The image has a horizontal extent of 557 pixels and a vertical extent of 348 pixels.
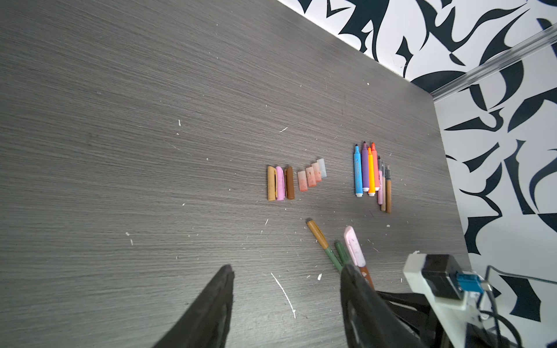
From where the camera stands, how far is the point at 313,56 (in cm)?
50.6

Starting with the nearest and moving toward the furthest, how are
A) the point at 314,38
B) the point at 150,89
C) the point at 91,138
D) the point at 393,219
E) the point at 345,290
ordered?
the point at 345,290, the point at 91,138, the point at 150,89, the point at 393,219, the point at 314,38

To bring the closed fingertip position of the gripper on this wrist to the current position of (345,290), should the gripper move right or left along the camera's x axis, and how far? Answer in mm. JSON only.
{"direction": "right", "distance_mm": 28}

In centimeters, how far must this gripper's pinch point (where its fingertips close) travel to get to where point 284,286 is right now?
26.5

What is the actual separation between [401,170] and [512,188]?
0.38 meters

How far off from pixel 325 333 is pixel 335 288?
0.218ft

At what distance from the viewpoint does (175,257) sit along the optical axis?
0.26m

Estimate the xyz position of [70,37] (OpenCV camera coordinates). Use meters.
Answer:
(-0.298, -0.165, 0.268)

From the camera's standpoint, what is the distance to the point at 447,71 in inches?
28.83

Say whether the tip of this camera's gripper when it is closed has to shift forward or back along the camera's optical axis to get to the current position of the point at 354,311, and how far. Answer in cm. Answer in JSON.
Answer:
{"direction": "back", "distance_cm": 1.7}

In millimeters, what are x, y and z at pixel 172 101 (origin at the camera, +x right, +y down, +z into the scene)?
(-182, -96, 311)

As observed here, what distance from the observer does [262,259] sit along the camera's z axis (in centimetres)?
31.6

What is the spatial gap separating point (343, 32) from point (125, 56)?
0.57 metres

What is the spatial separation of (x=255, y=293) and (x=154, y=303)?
132 mm

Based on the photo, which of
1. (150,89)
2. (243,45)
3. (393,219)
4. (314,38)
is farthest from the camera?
(314,38)

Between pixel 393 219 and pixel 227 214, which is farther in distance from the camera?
pixel 393 219

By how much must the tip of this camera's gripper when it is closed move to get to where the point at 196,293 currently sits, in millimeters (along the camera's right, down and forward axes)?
(-120, 111, 170)

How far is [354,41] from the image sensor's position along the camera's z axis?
623 mm

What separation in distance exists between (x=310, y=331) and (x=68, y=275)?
33.4 cm

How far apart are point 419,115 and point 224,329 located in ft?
2.73

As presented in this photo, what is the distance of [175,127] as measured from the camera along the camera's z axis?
0.995 ft

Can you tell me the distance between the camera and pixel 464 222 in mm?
692

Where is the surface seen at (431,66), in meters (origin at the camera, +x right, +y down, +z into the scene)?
(0.535, -0.341, 0.713)

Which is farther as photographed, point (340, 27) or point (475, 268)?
point (475, 268)

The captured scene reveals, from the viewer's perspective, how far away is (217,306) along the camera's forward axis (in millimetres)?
75

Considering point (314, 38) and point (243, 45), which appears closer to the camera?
point (243, 45)

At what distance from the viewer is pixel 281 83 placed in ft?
1.41
